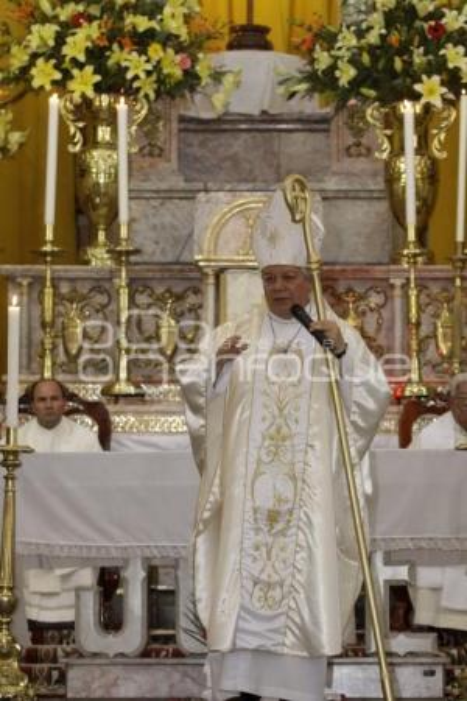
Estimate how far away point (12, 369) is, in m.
11.080
